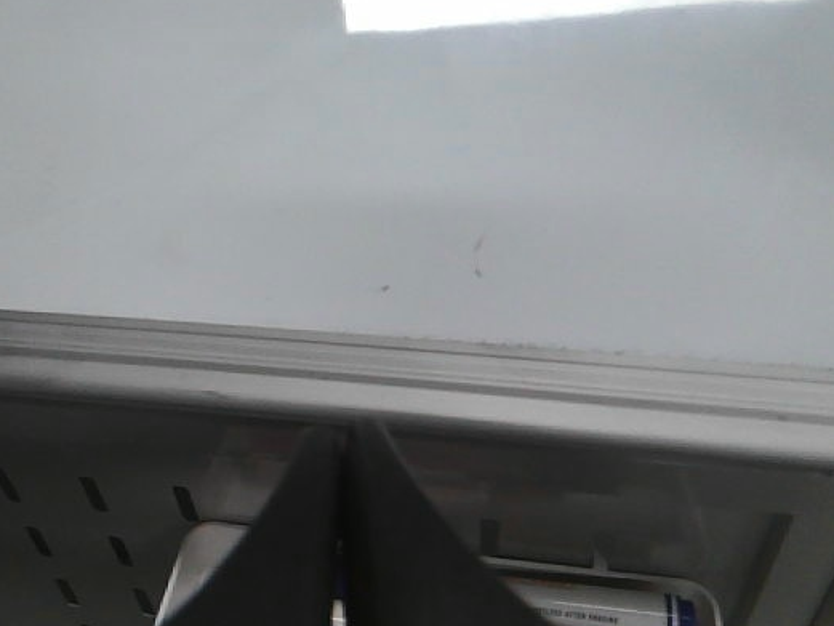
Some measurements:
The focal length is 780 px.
[INFO] the marker at x=633, y=621 horizontal side vs hand: right
[INFO] approach-axis distance from the jaw tips to the marker at x=633, y=621: 9.6 cm
